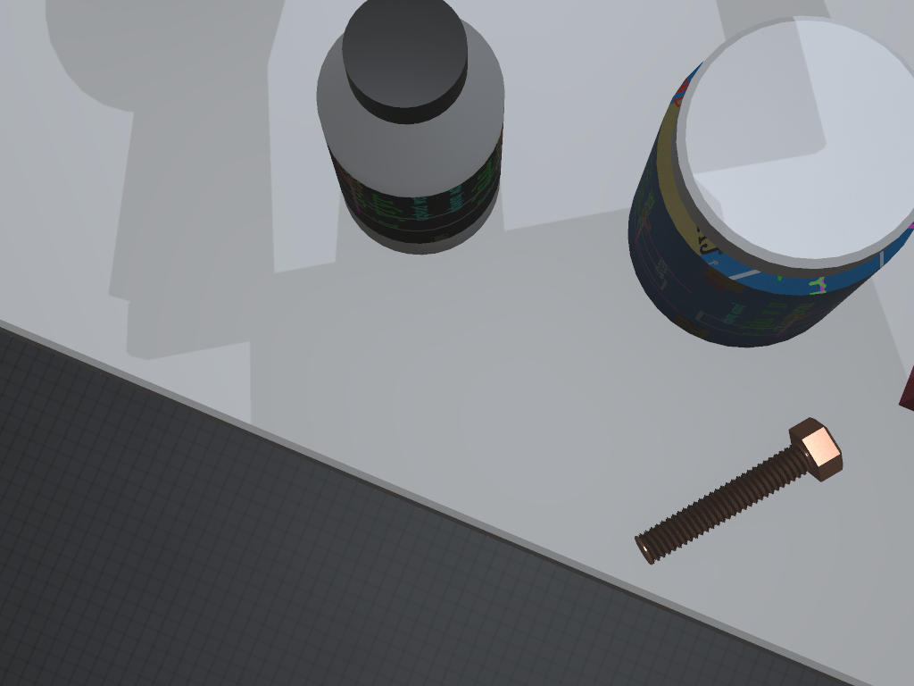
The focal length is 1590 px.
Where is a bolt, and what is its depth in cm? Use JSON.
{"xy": [747, 489], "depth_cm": 46.2}
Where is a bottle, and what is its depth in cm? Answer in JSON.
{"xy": [413, 123], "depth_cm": 39.1}
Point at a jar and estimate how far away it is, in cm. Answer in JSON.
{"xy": [776, 181], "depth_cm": 38.4}
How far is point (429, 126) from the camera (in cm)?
39.5
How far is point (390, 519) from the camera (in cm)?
117.1
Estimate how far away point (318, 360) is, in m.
0.483
